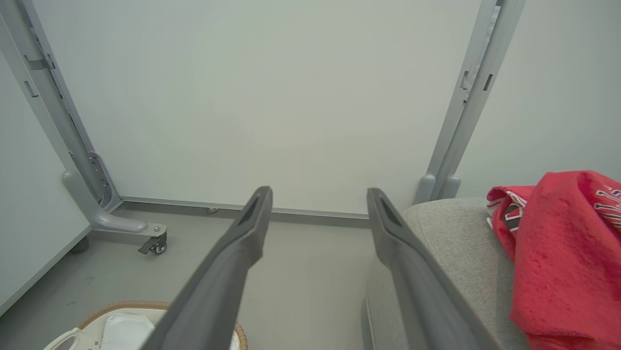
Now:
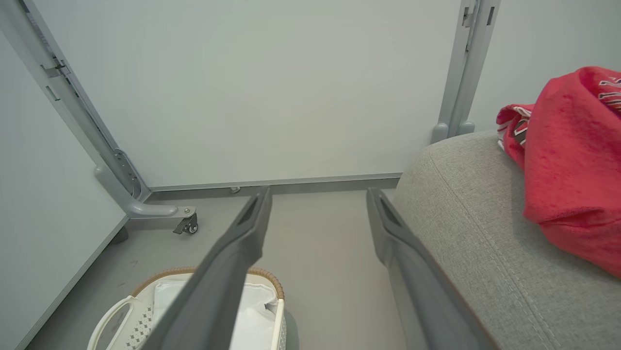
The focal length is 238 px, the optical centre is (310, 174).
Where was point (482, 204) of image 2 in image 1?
[466, 289]
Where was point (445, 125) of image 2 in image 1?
[433, 177]
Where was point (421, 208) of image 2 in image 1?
hidden
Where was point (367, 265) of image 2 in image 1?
[340, 313]
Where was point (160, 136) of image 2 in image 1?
[141, 146]
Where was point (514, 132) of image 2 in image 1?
[505, 216]
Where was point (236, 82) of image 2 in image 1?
[230, 105]
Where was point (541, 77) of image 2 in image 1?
[528, 144]
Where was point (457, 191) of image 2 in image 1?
[442, 267]
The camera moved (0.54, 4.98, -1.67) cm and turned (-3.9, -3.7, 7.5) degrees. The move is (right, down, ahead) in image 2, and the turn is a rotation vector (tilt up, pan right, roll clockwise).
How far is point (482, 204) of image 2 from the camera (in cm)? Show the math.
In image 1: (466, 289)
Lens distortion: small
Without the rotation = (466, 289) rotated by (3.9, 3.7, -7.5) degrees = (497, 252)
Parallax in y = 252 - 204 = 48 px
Pixels from centre = 252 - 174 = 78 px
Depth = (focal length × move down - pixels from centre × move ahead) / parallax = (238 × 4.98 - 78 × (-1.67)) / 48 = (1185.24 - (-130.26)) / 48 = 1315.5 / 48 = 27.4 cm
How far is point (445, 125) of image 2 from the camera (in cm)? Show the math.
In image 1: (433, 177)
Lens distortion: small
Without the rotation = (433, 177) rotated by (3.9, 3.7, -7.5) degrees = (452, 143)
Parallax in y = 143 - 125 = 18 px
Pixels from centre = 143 - 174 = -31 px
Depth = (focal length × move down - pixels from centre × move ahead) / parallax = (238 × 4.98 - (-31) × (-1.67)) / 18 = (1185.24 - 51.77) / 18 = 1133.47 / 18 = 63.0 cm
